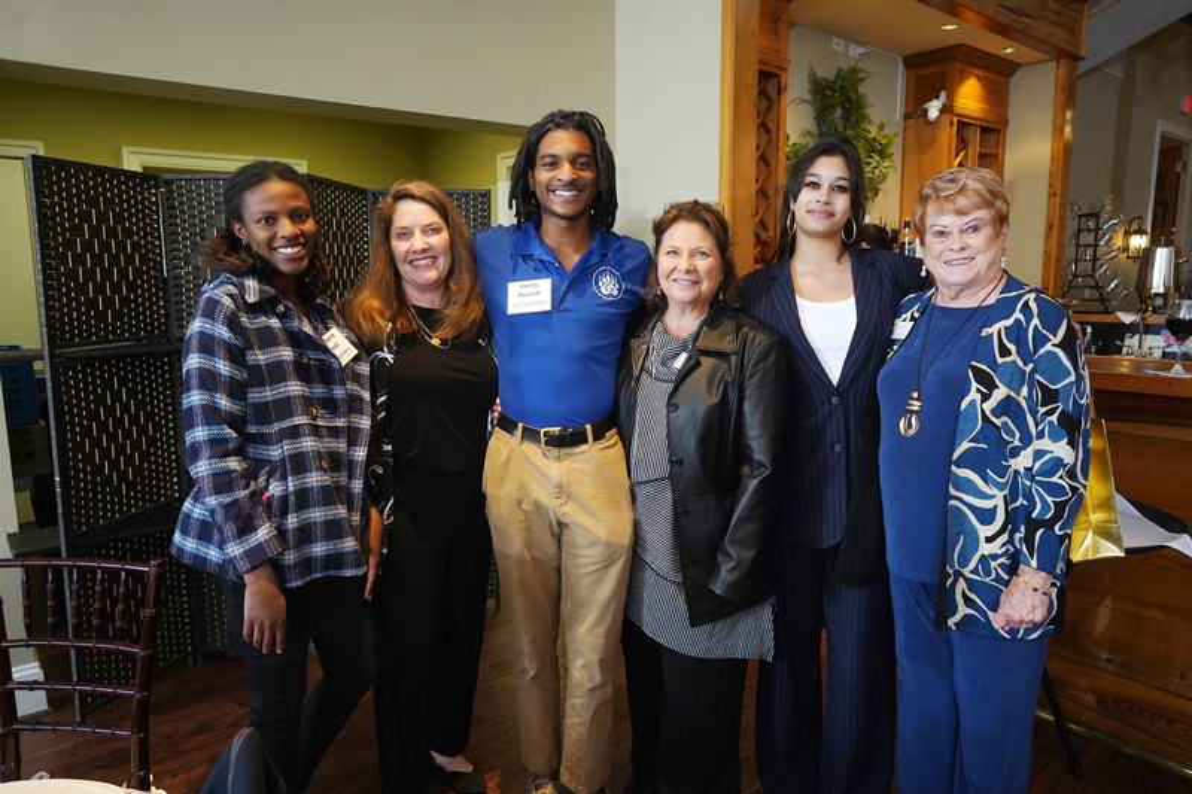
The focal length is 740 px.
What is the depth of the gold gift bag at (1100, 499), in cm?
160.3
